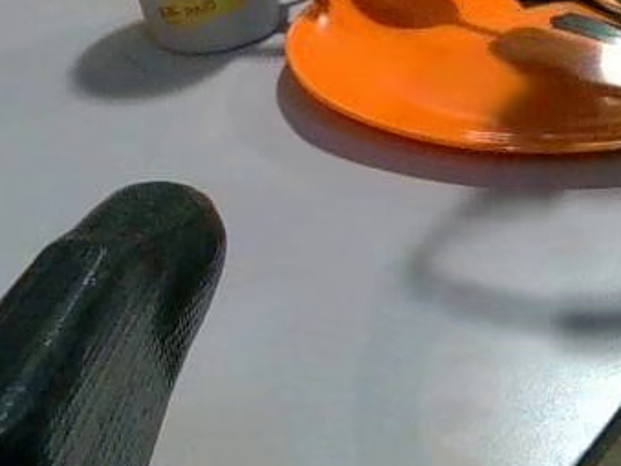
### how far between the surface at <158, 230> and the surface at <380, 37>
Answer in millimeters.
Around 276 mm.

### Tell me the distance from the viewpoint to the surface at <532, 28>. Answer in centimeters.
I'd estimate 32.4 cm.

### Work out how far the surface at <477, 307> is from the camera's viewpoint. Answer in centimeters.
Roughly 22.5 cm.

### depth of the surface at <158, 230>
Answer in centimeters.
8.5 cm or so.

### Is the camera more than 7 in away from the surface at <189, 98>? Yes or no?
Yes.

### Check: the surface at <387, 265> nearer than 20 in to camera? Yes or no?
Yes.

